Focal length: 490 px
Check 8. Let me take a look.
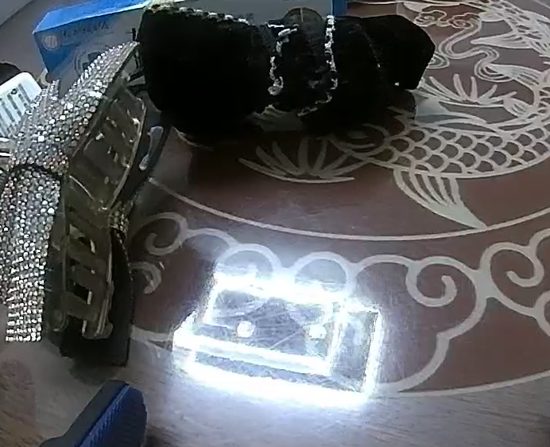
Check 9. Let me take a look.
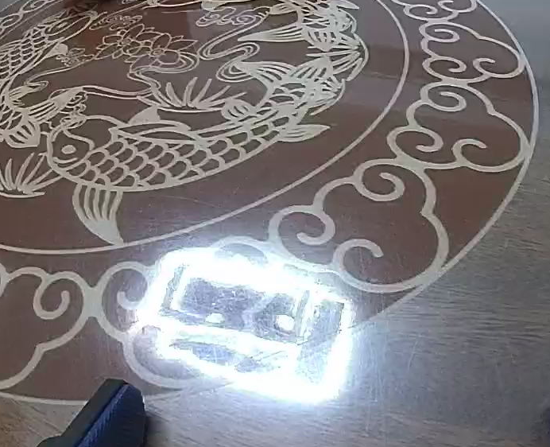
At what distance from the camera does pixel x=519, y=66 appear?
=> 19.3 centimeters
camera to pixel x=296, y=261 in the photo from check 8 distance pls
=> 14.7 centimeters
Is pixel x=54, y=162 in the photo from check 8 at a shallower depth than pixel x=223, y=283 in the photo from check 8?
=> yes
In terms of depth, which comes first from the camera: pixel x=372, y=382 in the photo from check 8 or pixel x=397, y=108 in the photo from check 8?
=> pixel x=372, y=382 in the photo from check 8
